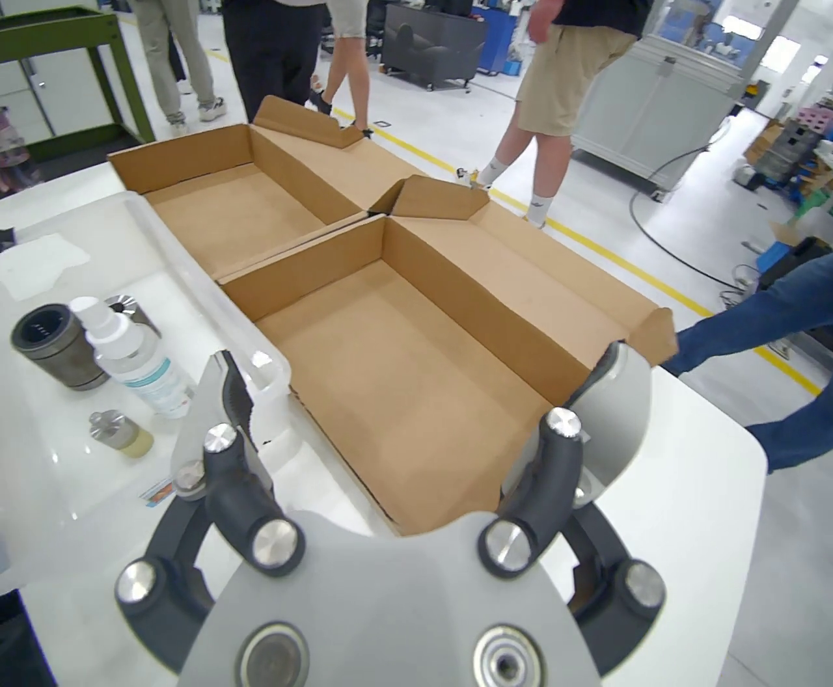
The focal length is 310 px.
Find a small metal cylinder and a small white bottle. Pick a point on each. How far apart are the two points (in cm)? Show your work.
Small metal cylinder: pixel (120, 434), depth ≈ 23.4 cm
Small white bottle: pixel (141, 365), depth ≈ 21.9 cm
Gap across the image ≈ 6.4 cm
Depth gap = 23.4 − 21.9 = 1.5 cm
Distance = √(gap across the image² + depth gap²) = √(6.4² + 1.5²) = 6.6 cm
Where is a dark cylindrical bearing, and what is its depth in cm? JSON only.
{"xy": [56, 349], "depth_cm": 24.3}
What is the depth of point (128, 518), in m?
0.233
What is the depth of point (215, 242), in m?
0.421
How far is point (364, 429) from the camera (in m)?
0.296
